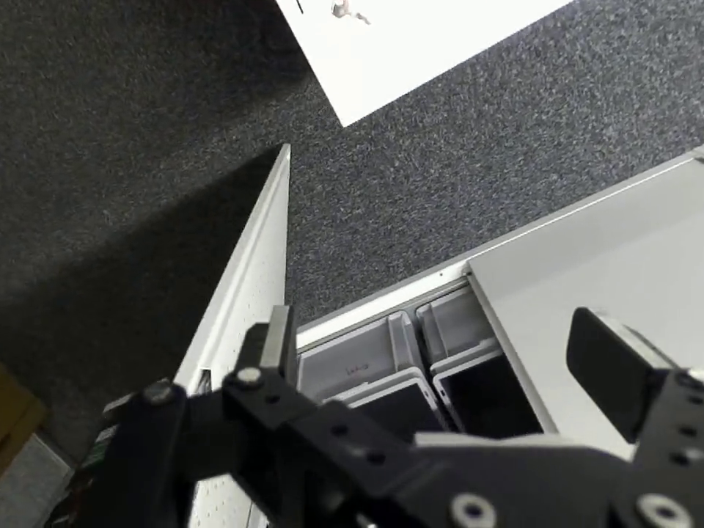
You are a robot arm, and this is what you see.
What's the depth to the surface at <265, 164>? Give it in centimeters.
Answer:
Looks like 141 cm.
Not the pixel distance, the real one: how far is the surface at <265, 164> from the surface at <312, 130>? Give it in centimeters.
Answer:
Estimated: 17 cm.
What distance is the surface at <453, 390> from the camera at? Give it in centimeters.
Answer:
About 124 cm.
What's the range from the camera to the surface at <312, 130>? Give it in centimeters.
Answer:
About 137 cm from the camera.
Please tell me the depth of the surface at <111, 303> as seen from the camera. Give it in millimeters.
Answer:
That's 1609 mm.
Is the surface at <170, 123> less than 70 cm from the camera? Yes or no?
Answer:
no
